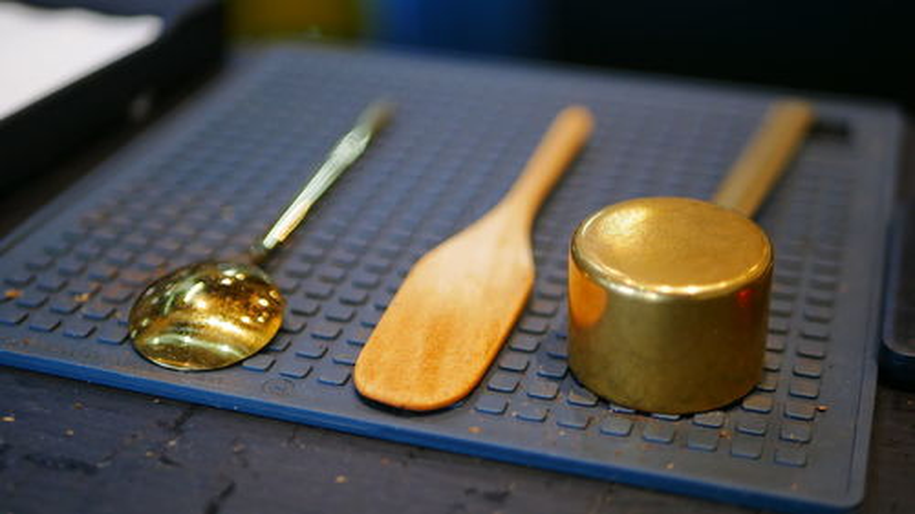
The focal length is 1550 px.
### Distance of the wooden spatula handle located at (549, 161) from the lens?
619 mm

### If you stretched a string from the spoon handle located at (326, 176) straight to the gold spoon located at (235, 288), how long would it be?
105 mm

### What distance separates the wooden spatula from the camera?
528 mm

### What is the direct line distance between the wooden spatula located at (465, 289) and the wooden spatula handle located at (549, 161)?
109 mm

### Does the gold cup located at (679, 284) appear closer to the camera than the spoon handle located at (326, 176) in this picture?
Yes

